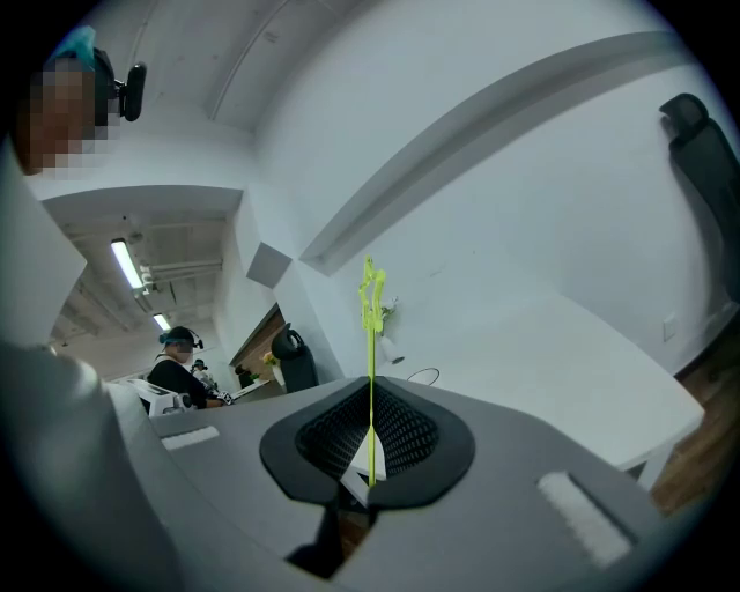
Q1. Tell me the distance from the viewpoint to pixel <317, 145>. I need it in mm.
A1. Approximately 747 mm.

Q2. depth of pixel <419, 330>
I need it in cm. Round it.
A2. Approximately 78 cm.

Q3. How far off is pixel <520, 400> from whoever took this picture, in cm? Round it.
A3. Approximately 23 cm.

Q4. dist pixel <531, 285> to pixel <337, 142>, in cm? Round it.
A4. Approximately 102 cm.

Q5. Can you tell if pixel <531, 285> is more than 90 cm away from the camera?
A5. No.

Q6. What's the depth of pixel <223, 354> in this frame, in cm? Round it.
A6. Approximately 424 cm.

